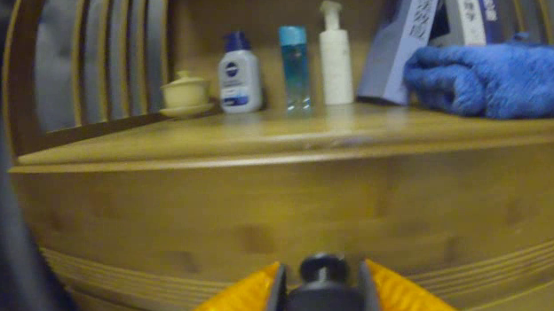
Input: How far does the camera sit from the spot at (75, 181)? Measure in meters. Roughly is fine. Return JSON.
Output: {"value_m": 0.16}
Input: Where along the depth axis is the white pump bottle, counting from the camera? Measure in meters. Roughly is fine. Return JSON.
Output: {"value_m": 0.40}
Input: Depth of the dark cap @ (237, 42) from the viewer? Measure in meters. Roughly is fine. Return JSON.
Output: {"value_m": 0.40}
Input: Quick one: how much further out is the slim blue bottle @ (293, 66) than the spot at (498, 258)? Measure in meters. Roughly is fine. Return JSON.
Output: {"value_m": 0.28}
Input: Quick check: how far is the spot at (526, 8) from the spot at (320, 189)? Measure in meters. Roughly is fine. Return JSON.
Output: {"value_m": 0.35}
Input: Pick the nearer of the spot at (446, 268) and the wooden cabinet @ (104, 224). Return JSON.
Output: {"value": "spot at (446, 268)"}
